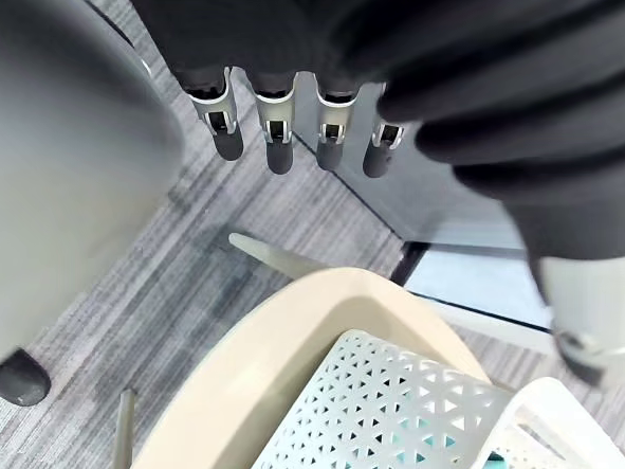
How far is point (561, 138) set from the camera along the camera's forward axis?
2.16 inches

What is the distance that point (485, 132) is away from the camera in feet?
0.203

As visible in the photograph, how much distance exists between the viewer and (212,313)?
731 mm

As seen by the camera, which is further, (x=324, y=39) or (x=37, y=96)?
(x=37, y=96)

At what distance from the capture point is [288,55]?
7.2cm

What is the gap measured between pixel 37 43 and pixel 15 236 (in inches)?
3.06

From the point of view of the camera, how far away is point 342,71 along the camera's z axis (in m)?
0.067

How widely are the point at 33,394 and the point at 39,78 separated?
2.314ft

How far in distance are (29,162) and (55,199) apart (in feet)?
0.061

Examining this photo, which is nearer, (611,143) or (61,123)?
(611,143)

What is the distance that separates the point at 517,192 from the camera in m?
0.081

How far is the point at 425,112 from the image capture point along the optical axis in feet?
0.210

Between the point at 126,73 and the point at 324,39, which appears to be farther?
the point at 126,73

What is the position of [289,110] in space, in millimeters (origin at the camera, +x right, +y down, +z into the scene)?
(-11, -59, 156)

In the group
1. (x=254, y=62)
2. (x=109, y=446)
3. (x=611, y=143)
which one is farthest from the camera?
(x=109, y=446)

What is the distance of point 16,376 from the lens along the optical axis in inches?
22.38

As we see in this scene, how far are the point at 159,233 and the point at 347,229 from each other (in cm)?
44.7

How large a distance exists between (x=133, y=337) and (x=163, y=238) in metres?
0.213

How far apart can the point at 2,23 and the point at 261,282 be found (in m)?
0.677

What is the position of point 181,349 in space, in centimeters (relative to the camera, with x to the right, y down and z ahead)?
(-28.7, 25.5, 70.5)

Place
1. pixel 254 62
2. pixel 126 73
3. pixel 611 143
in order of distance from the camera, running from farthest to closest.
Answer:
pixel 126 73 → pixel 254 62 → pixel 611 143

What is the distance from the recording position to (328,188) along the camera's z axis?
32.91 inches

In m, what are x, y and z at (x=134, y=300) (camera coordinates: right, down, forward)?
(-0.369, 0.138, 0.680)
